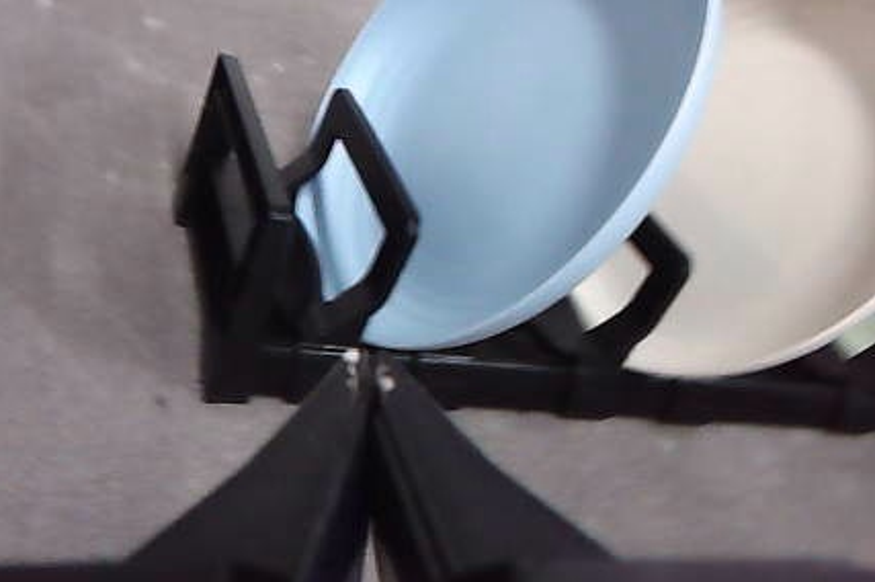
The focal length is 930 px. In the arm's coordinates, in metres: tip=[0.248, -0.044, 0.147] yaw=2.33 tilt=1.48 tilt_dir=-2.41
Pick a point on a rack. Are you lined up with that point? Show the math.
Rack: pixel (273, 337)
Where the gripper would land if lowered vertically: below the picture
Offset right in the picture: about 0.004 m
Offset up in the picture: about 0.177 m
Picture right, in the arm's axes = (cos(yaw), sin(yaw)) = (cos(2.33), sin(2.33)) = (-0.688, 0.725)
Picture up, in the arm's axes = (-sin(yaw), cos(yaw)) = (-0.725, -0.688)
Move = offset right * picture right + offset up * picture up = 0.004 * (-0.688, 0.725) + 0.177 * (-0.725, -0.688) = (-0.131, -0.119) m
Goal = tip + move = (0.248, -0.044) + (-0.131, -0.119) = (0.117, -0.163) m
Length of the move = sqrt((-0.131)^2 + (-0.119)^2) = 0.177 m
Lined up (within 0.02 m)? 0.177 >= 0.02, so no
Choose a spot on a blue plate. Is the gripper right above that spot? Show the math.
Blue plate: pixel (527, 80)
Where the gripper would land if lowered vertically: below the picture
Offset right in the picture: about 0.077 m
Offset up in the picture: about 0.257 m
Picture right, in the arm's axes = (cos(yaw), sin(yaw)) = (cos(2.33), sin(2.33)) = (-0.688, 0.725)
Picture up, in the arm's axes = (-sin(yaw), cos(yaw)) = (-0.725, -0.688)
Move = offset right * picture right + offset up * picture up = 0.077 * (-0.688, 0.725) + 0.257 * (-0.725, -0.688) = (-0.239, -0.121) m
Goal = tip + move = (0.248, -0.044) + (-0.239, -0.121) = (0.009, -0.165) m
Length of the move = sqrt((-0.239)^2 + (-0.121)^2) = 0.268 m
Lined up (within 0.02 m)? 0.268 >= 0.02, so no
